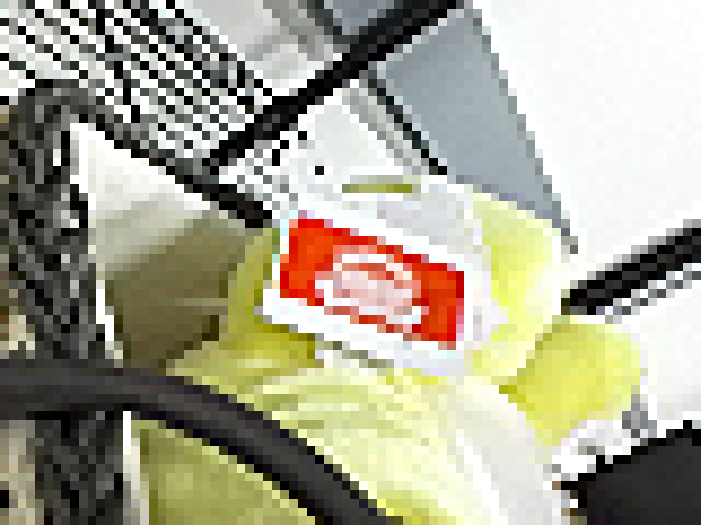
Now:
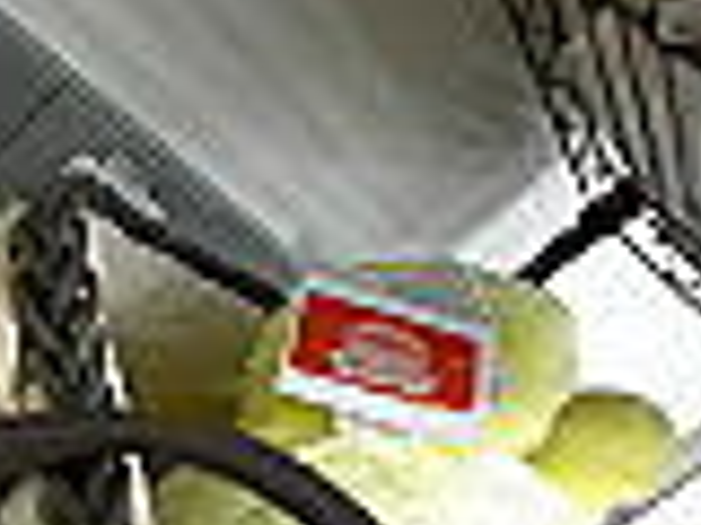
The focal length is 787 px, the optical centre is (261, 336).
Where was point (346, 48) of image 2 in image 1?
out of view
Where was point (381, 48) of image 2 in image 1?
out of view
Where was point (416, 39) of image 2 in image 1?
out of view
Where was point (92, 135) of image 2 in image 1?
out of view
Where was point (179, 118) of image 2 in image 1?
out of view
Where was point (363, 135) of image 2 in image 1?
out of view
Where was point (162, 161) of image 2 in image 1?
out of view
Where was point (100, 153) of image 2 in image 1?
out of view
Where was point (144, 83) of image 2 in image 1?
out of view
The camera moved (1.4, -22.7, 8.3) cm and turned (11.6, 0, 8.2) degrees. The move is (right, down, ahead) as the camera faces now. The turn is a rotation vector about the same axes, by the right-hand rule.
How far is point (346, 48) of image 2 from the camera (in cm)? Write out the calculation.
In image 1: out of view, so can't triangulate
Depth by eye ≈ 48.8 cm
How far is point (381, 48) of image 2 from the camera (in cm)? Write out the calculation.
In image 1: out of view, so can't triangulate
Depth by eye ≈ 50.0 cm
